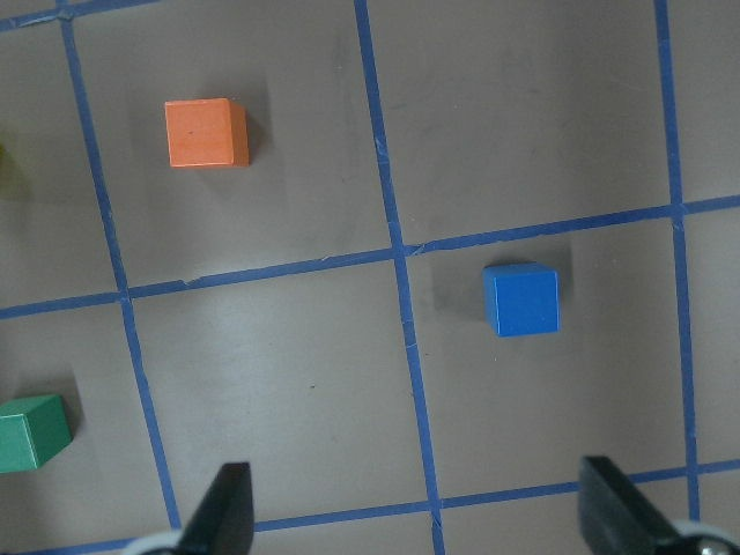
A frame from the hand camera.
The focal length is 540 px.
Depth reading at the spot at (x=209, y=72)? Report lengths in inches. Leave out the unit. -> 17.5
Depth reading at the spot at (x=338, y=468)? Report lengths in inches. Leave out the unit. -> 19.6
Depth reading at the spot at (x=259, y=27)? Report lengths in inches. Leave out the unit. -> 17.2
